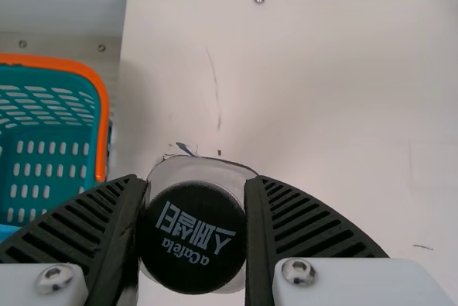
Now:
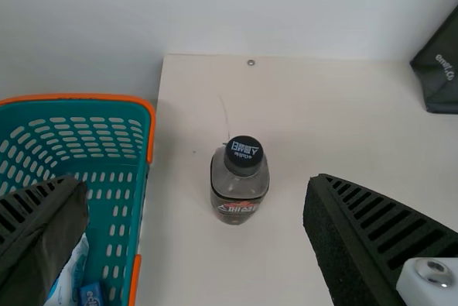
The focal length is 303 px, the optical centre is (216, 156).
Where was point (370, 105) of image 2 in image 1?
[424, 74]
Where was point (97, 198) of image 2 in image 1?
[58, 176]
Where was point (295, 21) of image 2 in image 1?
out of view
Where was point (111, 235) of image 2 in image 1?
hidden
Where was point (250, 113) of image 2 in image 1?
[251, 84]
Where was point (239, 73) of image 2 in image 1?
[239, 15]
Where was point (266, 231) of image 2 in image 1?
hidden
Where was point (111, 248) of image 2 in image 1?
hidden
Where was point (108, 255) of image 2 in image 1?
hidden
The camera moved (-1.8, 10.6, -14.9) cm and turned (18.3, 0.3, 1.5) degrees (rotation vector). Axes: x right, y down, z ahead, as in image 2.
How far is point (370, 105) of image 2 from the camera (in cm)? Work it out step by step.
Match in image 1: (424, 74)
Lens distortion: small
Corrected for the turn = (424, 74) rotated by (-18.3, -0.3, -1.5) degrees = (413, 168)
Disparity in y = 168 - 105 = 63 px
Pixels from centre = 168 - 156 = 12 px
Depth = (focal length · move down - pixels from centre · move ahead) / disparity = (303 · 10.6 - 12 · (-14.9)) / 63 = (3211.8 - (-178.8)) / 63 = 3390.6 / 63 = 53.8 cm
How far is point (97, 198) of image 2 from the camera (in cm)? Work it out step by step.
Match in image 1: (58, 176)
Lens distortion: small
Corrected for the turn = (58, 176) rotated by (-18.3, -0.3, -1.5) degrees = (45, 284)
Disparity in y = 284 - 198 = 86 px
Pixels from centre = 284 - 156 = 128 px
Depth = (focal length · move down - pixels from centre · move ahead) / disparity = (303 · 10.6 - 128 · (-14.9)) / 86 = (3211.8 - (-1907.2)) / 86 = 5119 / 86 = 59.5 cm
